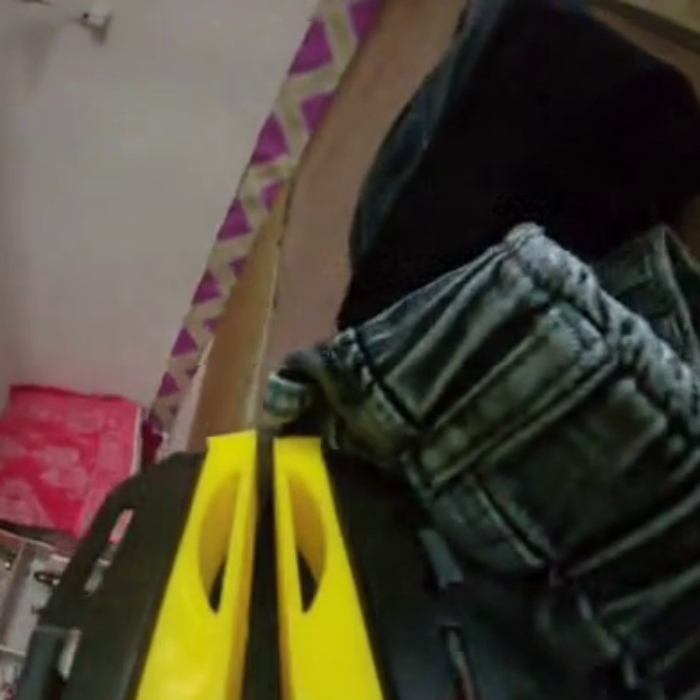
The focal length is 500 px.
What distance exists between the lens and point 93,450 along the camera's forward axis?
9.084 ft

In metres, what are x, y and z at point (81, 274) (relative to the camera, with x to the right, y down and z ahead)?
(-1.338, -0.419, 2.341)

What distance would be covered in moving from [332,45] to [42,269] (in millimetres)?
1758

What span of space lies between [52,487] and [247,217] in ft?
6.312

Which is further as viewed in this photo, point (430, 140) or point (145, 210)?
point (145, 210)

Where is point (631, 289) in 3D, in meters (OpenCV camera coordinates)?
(0.151, -0.036, 0.255)

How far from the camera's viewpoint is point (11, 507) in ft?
7.897

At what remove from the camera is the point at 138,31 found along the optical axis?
5.222ft

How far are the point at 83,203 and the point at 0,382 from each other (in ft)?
5.275

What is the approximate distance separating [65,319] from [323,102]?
5.894 ft

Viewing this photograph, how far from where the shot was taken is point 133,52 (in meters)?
1.644

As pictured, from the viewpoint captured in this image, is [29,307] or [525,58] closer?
[525,58]

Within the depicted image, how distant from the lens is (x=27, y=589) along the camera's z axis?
243.4cm

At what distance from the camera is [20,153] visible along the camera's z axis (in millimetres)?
1861

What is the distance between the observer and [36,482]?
2539mm

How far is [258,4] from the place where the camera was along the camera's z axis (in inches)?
61.92

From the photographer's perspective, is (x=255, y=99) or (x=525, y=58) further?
(x=255, y=99)

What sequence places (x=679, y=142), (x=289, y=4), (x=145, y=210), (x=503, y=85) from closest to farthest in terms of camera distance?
1. (x=679, y=142)
2. (x=503, y=85)
3. (x=289, y=4)
4. (x=145, y=210)

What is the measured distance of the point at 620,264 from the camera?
0.888ft

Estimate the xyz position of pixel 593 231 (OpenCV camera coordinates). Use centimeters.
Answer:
(16.0, -8.0, 31.7)

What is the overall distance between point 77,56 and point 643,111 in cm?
205.9

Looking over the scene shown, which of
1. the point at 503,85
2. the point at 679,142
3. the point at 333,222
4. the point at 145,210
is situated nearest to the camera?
the point at 679,142

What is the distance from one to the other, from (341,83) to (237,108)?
1.365 ft
